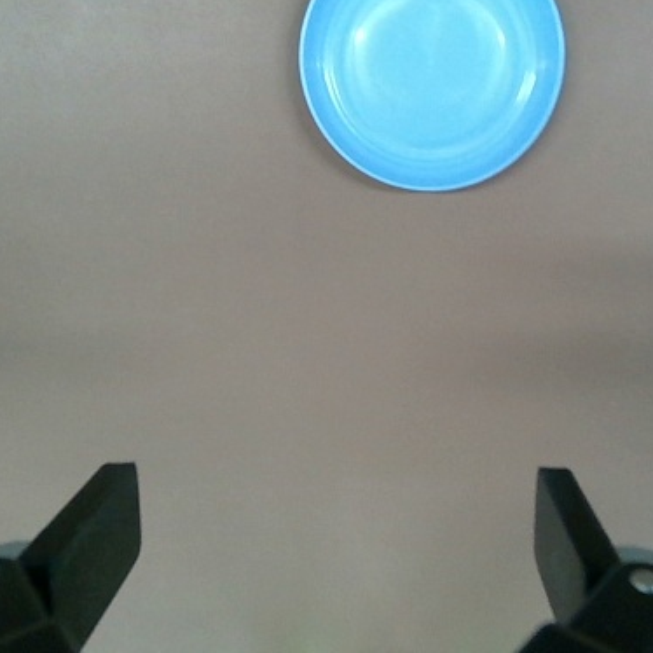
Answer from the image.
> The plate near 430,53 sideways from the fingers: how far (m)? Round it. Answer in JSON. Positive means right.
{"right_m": 0.05}
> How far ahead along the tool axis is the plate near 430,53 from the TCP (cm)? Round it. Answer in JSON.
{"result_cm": 38}
